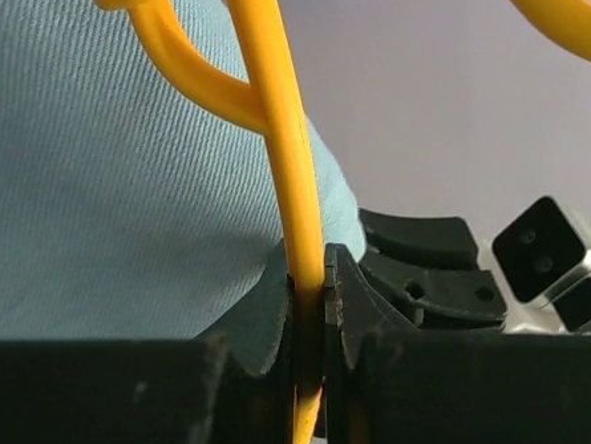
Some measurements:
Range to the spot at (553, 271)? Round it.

23 cm

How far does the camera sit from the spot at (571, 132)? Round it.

66 cm

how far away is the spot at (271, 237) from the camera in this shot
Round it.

15 cm

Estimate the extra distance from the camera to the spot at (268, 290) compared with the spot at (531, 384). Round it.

7 cm

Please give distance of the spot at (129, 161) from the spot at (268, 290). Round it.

6 cm

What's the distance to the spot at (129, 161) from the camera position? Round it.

14 cm

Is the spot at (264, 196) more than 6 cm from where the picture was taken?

Yes

